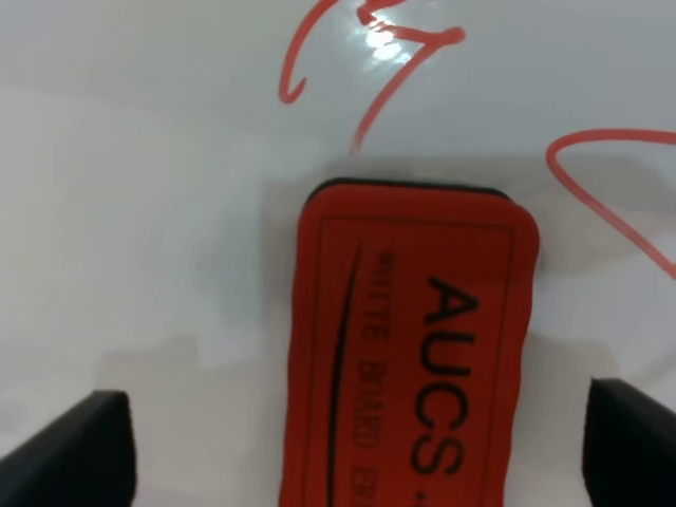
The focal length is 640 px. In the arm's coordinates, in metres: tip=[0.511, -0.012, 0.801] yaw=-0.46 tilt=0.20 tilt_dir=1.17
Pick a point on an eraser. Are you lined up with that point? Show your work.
Eraser: pixel (417, 360)
Spot straight below the gripper: (346, 341)
Gap right in the picture: about 0.018 m
Gap up in the picture: about -0.005 m
Picture right, in the arm's axes = (cos(yaw), sin(yaw)) = (cos(-0.46), sin(-0.46)) = (0.896, -0.444)
Picture up, in the arm's axes = (-sin(yaw), cos(yaw)) = (0.444, 0.896)
Move = gap right * picture right + gap up * picture up = 0.018 * (0.896, -0.444) + (-0.005) * (0.444, 0.896) = (0.014, -0.012) m
Target = tip + move = (0.511, -0.012) + (0.014, -0.012) = (0.525, -0.024) m
Distance to move = sqrt(0.014^2 + (-0.012)^2) = 0.018 m
Lined up (within 0.02 m)? 0.018 < 0.02, so yes
